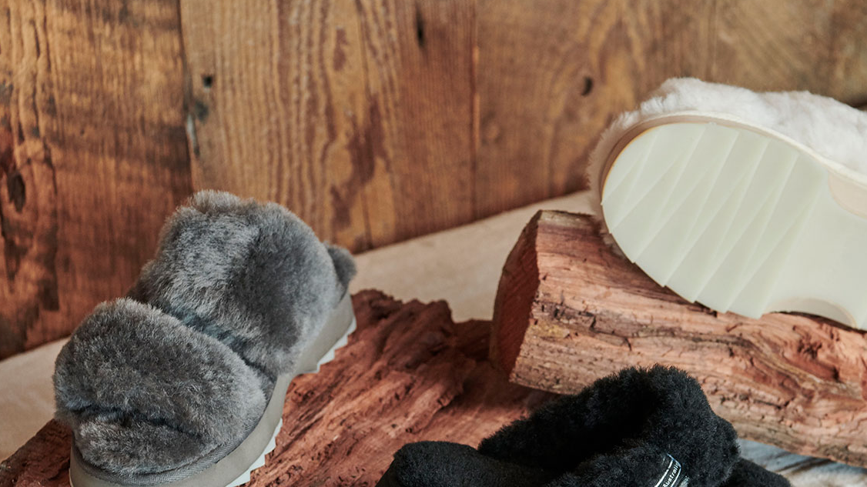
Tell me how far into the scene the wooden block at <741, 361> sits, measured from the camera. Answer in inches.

about 38.6 in

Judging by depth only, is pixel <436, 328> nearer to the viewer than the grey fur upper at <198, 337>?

no

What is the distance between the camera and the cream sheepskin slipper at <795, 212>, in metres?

about 0.950 m

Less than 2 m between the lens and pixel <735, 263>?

yes

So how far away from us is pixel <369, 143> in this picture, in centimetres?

about 125.8 cm

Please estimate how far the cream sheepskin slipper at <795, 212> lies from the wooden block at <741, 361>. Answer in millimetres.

about 100 mm

